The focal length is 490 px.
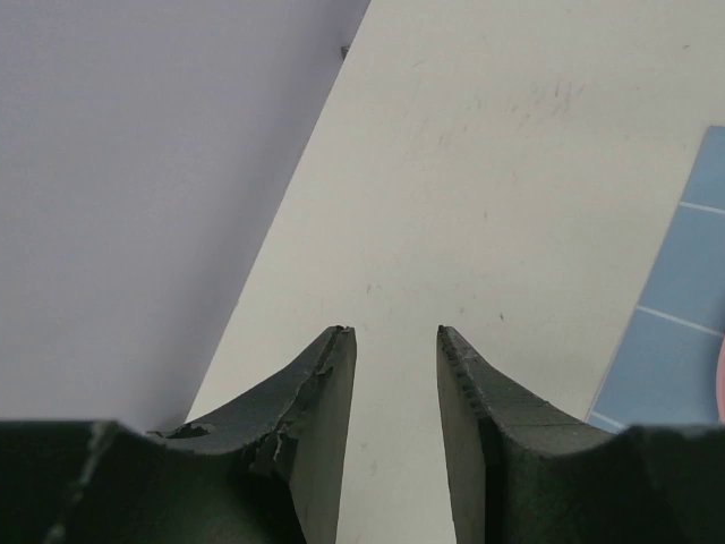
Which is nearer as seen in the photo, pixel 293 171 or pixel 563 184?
pixel 563 184

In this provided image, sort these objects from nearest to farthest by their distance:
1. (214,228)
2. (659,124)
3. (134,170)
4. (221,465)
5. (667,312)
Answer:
1. (221,465)
2. (667,312)
3. (659,124)
4. (134,170)
5. (214,228)

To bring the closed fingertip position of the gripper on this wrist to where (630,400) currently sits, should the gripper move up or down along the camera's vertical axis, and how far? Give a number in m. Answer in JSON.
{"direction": "down", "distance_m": 0.070}

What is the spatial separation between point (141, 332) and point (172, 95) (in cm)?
26.2

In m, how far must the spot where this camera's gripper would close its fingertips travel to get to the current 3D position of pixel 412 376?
0.294

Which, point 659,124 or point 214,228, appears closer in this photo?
point 659,124

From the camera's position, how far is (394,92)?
546 millimetres

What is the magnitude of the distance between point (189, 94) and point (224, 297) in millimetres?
246

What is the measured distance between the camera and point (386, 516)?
408mm

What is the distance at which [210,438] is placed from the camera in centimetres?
6.8

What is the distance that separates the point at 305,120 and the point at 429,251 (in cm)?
30.3

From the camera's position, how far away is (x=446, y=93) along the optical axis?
50.3 centimetres

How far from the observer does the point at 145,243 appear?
0.548 metres

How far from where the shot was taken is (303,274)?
0.544 m

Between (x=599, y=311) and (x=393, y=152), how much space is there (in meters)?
0.268

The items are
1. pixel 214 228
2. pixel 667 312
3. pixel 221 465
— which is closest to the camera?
pixel 221 465

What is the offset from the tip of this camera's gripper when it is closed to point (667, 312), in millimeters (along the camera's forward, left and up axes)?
(181, -206, -9)

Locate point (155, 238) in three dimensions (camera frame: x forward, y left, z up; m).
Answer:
(0.555, 0.226, 0.037)

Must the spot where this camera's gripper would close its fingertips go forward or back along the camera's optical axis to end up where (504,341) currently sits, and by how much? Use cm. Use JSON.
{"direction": "forward", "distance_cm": 24.4}

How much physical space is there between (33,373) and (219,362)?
0.579ft

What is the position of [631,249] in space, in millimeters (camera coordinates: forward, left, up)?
(356, -203, 17)

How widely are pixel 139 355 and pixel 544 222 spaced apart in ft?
1.533

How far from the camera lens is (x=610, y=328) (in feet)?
1.146

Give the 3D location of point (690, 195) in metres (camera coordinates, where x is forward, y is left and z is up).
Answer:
(0.343, -0.241, 0.056)

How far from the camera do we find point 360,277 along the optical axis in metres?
0.498

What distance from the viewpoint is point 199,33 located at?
1.716ft
